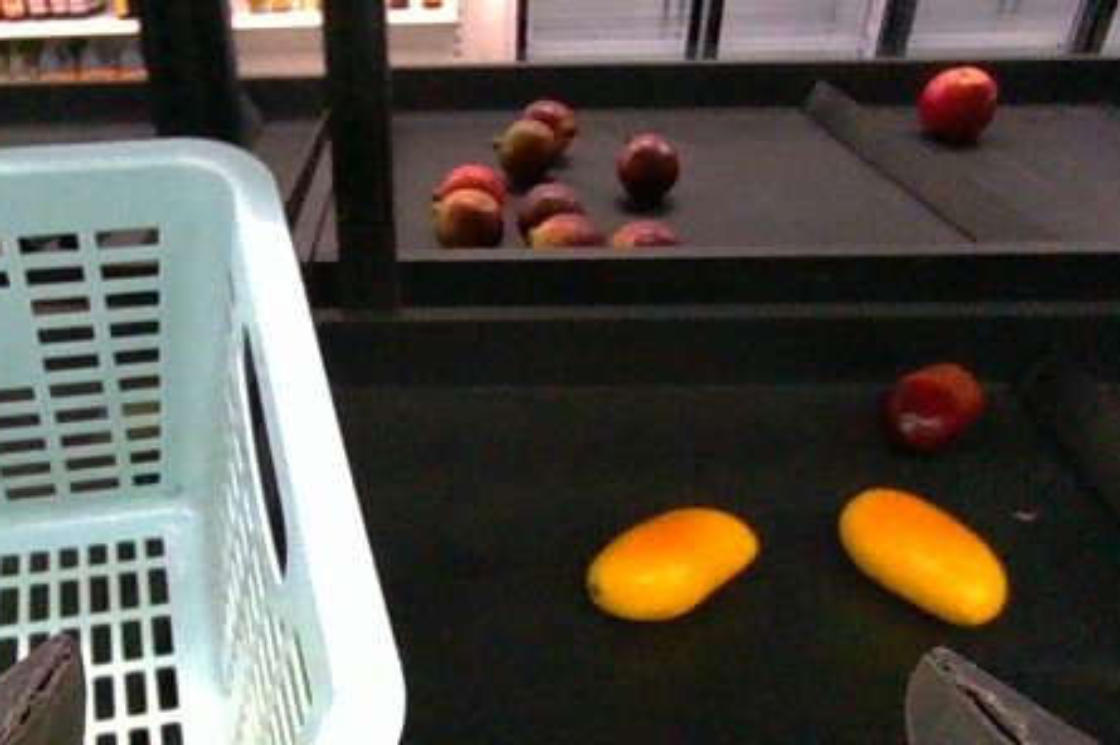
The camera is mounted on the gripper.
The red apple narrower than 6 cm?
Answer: no
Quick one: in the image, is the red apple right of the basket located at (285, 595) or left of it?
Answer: right
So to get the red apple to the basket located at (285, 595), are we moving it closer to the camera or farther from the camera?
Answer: closer
